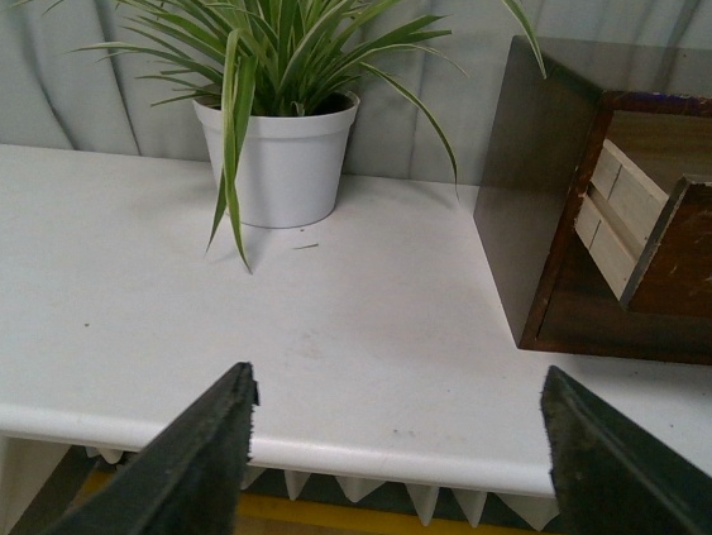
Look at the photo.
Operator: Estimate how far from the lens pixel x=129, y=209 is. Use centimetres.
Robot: 58.0 centimetres.
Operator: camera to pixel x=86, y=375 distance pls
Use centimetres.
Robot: 35.7 centimetres.
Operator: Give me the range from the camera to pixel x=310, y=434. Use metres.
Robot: 0.327 metres.
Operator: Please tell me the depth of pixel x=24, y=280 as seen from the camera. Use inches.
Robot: 17.7 inches.
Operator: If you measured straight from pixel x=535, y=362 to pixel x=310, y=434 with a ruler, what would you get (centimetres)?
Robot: 19.3 centimetres.
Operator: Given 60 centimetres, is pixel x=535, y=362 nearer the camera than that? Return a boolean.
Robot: True
